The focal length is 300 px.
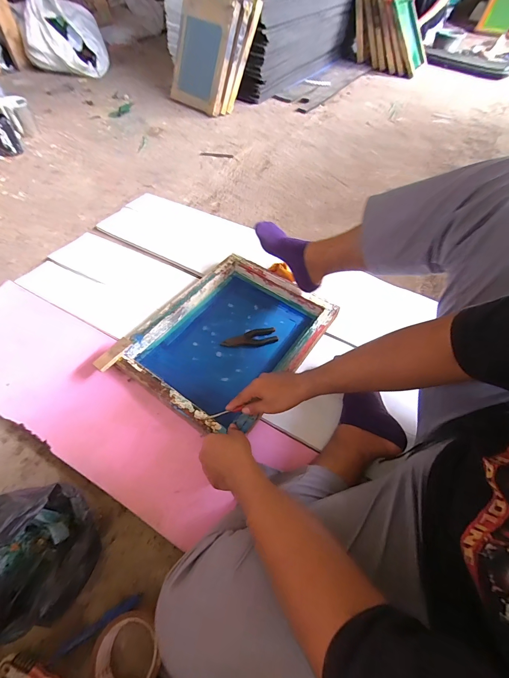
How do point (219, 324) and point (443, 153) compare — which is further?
point (443, 153)

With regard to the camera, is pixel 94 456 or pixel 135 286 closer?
pixel 94 456

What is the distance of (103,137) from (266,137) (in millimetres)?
746

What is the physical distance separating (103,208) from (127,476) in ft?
3.10

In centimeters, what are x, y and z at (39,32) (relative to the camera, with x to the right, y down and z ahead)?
(-110.2, -156.8, 154.2)

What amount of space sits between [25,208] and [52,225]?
13.9 centimetres

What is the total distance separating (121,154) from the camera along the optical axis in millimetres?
1294

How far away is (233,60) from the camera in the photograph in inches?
54.32

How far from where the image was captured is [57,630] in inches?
18.21

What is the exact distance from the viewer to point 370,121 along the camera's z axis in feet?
5.00

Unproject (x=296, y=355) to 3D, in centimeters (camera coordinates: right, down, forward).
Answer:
(9.8, 3.8, 69.9)

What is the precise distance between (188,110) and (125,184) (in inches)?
25.86

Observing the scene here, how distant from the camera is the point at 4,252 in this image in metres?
0.92

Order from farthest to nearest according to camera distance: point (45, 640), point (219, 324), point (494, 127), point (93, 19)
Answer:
point (93, 19) > point (494, 127) > point (219, 324) > point (45, 640)

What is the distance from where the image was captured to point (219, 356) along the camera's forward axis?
2.459 ft

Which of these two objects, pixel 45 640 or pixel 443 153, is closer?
pixel 45 640

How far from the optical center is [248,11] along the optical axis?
1.29 metres

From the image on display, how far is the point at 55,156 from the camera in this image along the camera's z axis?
124.8cm

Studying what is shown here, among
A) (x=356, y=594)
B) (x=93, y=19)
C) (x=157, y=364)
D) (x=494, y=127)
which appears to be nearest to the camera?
(x=356, y=594)

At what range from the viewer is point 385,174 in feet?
4.05

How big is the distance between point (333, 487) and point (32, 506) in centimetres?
46.1

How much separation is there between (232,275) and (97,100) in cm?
139.4

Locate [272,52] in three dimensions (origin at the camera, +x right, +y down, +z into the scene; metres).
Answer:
(0.091, -1.441, 1.515)
